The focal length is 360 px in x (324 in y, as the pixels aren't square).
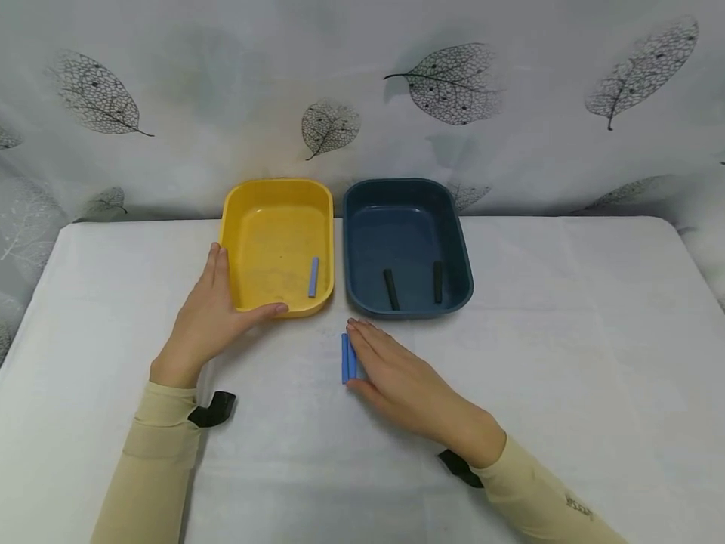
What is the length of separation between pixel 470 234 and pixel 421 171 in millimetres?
141

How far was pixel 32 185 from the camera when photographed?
480 mm

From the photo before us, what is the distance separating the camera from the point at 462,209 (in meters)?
0.620

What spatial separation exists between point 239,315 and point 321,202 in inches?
9.67

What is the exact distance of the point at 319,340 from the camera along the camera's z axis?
0.496 meters

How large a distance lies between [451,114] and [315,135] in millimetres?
169

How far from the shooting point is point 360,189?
0.601 metres

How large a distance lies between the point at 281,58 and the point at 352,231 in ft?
0.902

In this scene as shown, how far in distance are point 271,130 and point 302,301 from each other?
0.262 m

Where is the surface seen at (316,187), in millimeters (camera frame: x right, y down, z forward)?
(-73, -148, 555)

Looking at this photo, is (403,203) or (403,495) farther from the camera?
(403,203)

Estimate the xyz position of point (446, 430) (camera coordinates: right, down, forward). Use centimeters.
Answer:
(7.7, 16.5, 34.5)

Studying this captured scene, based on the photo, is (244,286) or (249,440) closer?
(249,440)

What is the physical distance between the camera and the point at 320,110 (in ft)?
1.381

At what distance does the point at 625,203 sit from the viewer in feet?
2.169

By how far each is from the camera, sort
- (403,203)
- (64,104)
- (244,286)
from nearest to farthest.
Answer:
(64,104)
(244,286)
(403,203)

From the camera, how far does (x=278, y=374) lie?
0.467 m

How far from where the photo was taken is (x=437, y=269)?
556 millimetres

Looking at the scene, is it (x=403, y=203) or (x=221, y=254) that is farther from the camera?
(x=403, y=203)

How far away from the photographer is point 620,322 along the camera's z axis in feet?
1.729

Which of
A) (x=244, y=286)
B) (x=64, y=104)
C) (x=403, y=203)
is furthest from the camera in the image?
(x=403, y=203)

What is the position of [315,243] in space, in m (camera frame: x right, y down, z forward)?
(-0.074, -0.050, 0.554)

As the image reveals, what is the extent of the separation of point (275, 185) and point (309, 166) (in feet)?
0.216
